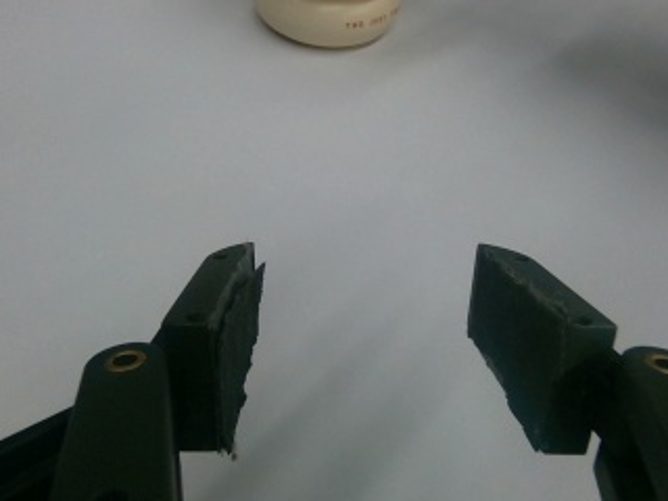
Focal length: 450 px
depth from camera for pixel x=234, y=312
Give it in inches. About 3.3 inches.
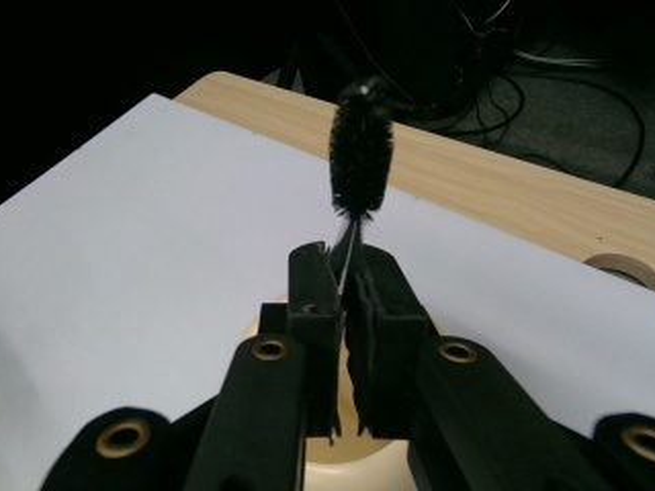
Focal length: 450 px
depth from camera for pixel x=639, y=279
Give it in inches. About 12.5 inches.
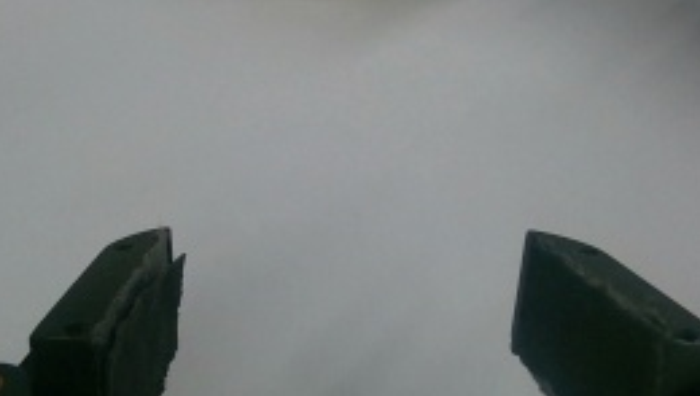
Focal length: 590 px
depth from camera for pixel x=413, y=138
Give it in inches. About 10.4 inches.
